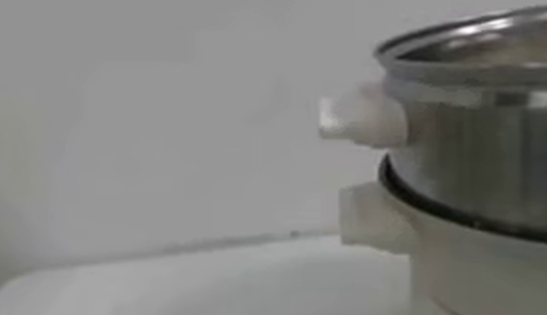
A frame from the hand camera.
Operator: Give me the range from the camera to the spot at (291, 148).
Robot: approximately 69.6 centimeters
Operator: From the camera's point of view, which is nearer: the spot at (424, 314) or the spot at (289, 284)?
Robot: the spot at (424, 314)
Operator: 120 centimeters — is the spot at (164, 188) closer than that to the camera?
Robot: yep
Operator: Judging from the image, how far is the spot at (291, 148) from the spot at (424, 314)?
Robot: approximately 34.0 centimeters
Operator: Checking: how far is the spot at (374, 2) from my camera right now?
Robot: approximately 65.9 centimeters
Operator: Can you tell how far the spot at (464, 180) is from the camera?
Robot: approximately 30.6 centimeters
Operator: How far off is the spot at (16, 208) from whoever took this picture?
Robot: approximately 71.2 centimeters
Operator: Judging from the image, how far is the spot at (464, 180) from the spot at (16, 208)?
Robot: approximately 55.5 centimeters
